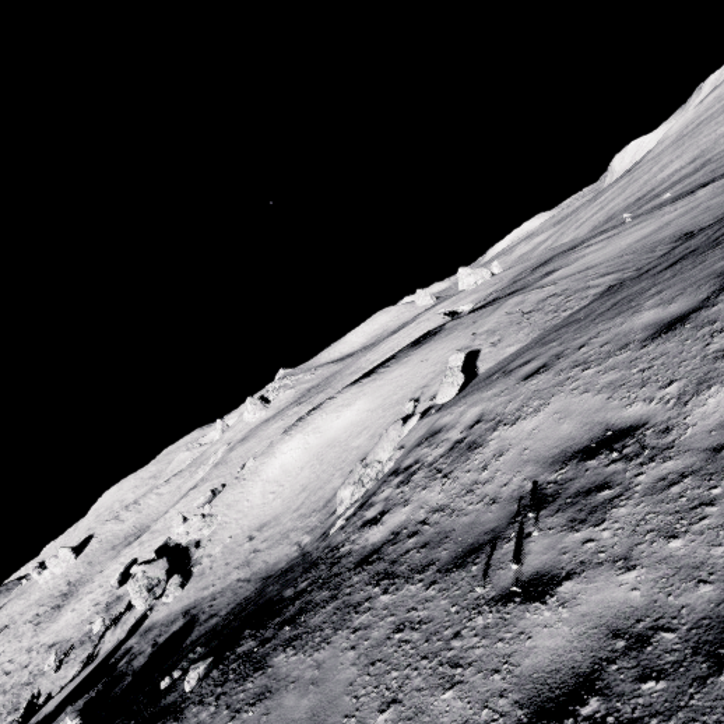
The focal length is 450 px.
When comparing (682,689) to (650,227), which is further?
(650,227)

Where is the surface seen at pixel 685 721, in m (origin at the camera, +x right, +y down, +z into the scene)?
(1.47, 1.64, 2.09)

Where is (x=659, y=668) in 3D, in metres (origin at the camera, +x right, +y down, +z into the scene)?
(1.56, 1.62, 2.42)

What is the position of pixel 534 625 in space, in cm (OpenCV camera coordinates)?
(123, 189, 325)

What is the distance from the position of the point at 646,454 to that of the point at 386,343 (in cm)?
3437

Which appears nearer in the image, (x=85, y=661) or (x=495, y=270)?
(x=85, y=661)

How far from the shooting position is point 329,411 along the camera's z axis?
65.0ft

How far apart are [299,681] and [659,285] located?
27.3 ft

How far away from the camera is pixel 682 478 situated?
364 cm

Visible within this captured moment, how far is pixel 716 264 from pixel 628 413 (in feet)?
12.9

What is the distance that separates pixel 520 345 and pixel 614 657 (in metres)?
9.85

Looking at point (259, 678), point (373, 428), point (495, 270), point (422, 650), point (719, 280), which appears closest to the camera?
point (422, 650)

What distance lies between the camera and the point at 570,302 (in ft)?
39.5

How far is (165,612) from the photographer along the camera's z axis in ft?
47.1

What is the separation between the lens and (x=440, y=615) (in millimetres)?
4074

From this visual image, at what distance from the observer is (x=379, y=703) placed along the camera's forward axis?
354 cm

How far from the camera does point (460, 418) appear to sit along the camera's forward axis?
8.23m

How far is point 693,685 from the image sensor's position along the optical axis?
222cm

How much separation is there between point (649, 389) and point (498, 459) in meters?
1.98

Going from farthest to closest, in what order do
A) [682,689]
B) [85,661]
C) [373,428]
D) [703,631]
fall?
[85,661] → [373,428] → [703,631] → [682,689]

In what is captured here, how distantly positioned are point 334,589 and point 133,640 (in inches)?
458

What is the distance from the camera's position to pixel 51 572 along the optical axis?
54516 millimetres

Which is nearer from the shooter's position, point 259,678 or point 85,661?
point 259,678
